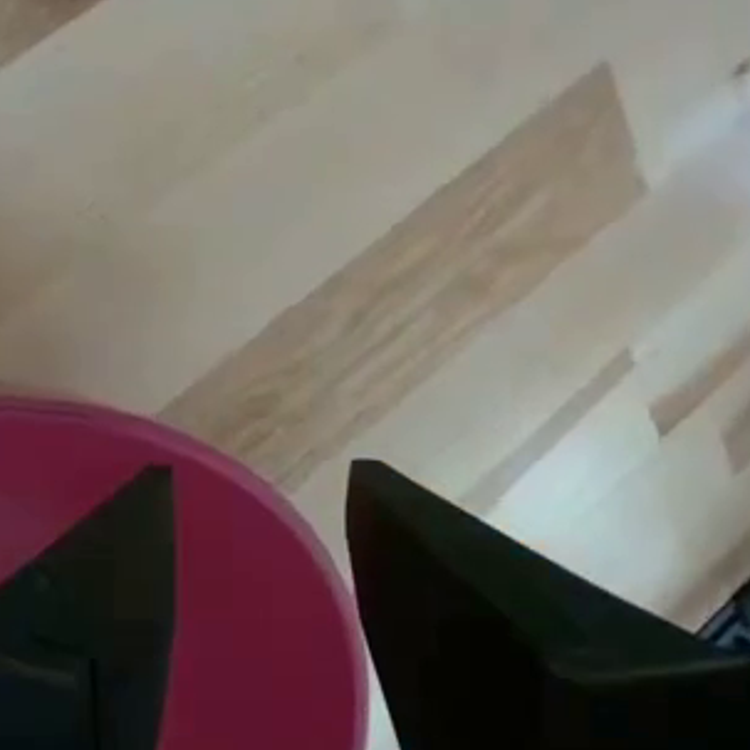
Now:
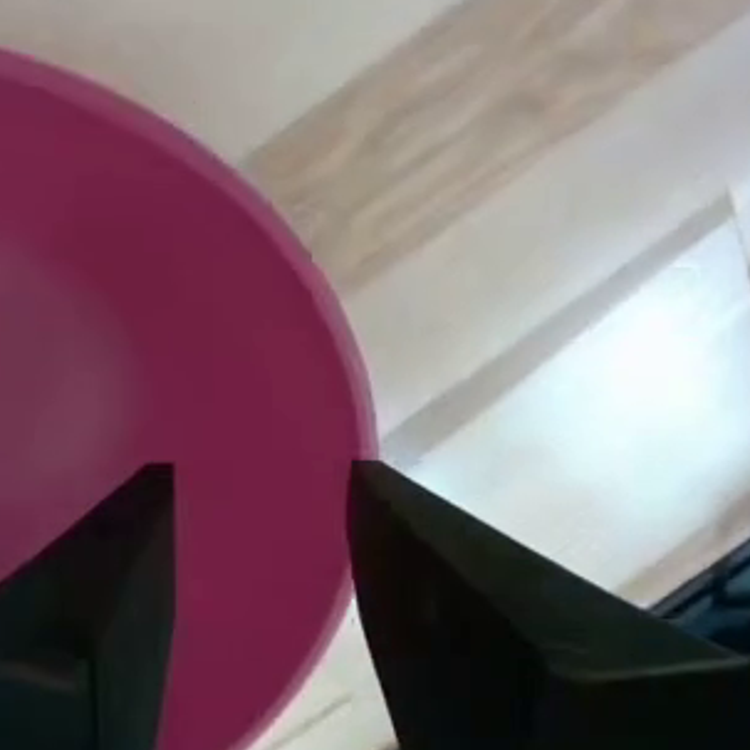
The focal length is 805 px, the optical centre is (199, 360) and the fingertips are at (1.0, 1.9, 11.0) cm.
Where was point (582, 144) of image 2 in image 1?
[518, 314]
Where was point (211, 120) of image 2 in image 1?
[195, 328]
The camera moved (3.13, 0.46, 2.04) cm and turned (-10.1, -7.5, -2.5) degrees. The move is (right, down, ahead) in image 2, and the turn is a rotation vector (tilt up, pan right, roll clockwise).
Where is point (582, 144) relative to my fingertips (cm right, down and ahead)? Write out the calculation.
Match in image 1: (518, 314)
Lens distortion: small
With the camera's turn undone = (518, 314) rotated by (10.1, 7.5, 2.5) degrees = (663, 179)
Disparity in x = 663 − 582 = 81 px
Pixels from centre = 663 − 199 = 464 px
Depth = (focal length × move right − pixels from centre × move ahead) / disparity = (805 × 3.13 − 464 × 2.04) / 81 = (2519.65 − 946.56) / 81 = 1573.09 / 81 = 19.4 cm
Right of the camera = (x − centre x) × depth / focal length = (582 − 199) × 19.4 / 805 = 9.2 cm
Down from the camera = (y − centre y) × depth / focal length = (144 − 360) × 19.4 / 805 = -5.2 cm
Offset = (right, down, depth) − fingertips = (9.2, -5.2, 19.4) − (1.0, 1.9, 11.0) = (8.2, -7.1, 8.4) cm
Would closing now pinch that exact spot? no
